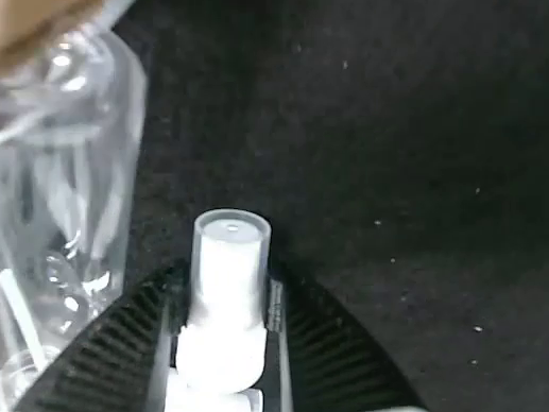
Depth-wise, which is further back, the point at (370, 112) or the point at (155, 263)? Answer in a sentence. Of the point at (370, 112) and the point at (155, 263), the more remote from the camera is the point at (155, 263).
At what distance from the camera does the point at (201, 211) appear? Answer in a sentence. The estimated depth of the point at (201, 211) from the camera is 0.124 m.
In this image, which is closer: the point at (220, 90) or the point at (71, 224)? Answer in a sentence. Weighing the point at (220, 90) against the point at (71, 224) for camera distance, the nearer is the point at (220, 90).
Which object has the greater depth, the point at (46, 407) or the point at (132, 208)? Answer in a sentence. Between the point at (46, 407) and the point at (132, 208), the one lying at greater depth is the point at (132, 208).
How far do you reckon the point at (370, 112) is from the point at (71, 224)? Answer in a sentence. The 3D distance between the point at (370, 112) and the point at (71, 224) comes to 0.082 m.
